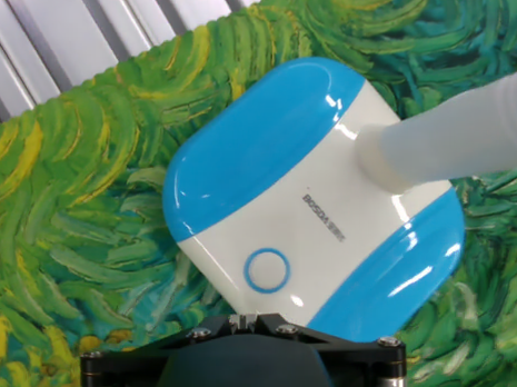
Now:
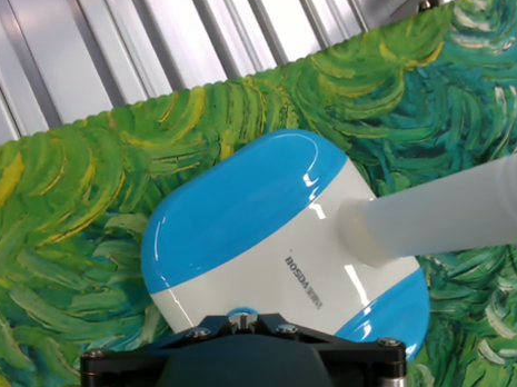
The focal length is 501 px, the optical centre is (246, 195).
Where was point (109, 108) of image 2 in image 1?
[114, 63]
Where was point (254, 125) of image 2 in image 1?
[263, 58]
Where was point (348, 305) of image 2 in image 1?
[372, 235]
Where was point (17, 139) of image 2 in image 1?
[32, 108]
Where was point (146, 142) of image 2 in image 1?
[155, 94]
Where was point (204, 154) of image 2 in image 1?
[214, 97]
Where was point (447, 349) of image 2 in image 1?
[487, 266]
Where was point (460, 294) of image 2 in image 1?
[500, 208]
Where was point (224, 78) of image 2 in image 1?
[227, 12]
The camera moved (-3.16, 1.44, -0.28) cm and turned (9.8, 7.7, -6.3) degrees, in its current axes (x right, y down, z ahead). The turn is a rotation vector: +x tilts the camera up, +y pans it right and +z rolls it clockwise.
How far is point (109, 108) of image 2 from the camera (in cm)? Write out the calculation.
Match in image 1: (114, 63)
Lens distortion: small
Without the rotation = (114, 63) rotated by (-9.8, -7.7, 6.3) degrees = (56, 130)
Parallax in x = 56 - 109 = -53 px
Pixels from centre = 56 - 246 = -190 px
Depth = (focal length * move right - pixels from centre * move ahead) / parallax = (501 * (-3.16) - (-190) * (-0.28)) / (-53) = (-1583.16 - 53.2) / (-53) = -1636.36 / (-53) = 30.9 cm
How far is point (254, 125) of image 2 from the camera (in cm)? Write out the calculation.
Match in image 1: (263, 58)
Lens distortion: small
Without the rotation = (263, 58) rotated by (-9.8, -7.7, 6.3) degrees = (206, 145)
Parallax in x = 206 - 254 = -48 px
Pixels from centre = 206 - 246 = -40 px
Depth = (focal length * move right - pixels from centre * move ahead) / parallax = (501 * (-3.16) - (-40) * (-0.28)) / (-48) = (-1583.16 - 11.2) / (-48) = -1594.36 / (-48) = 33.2 cm
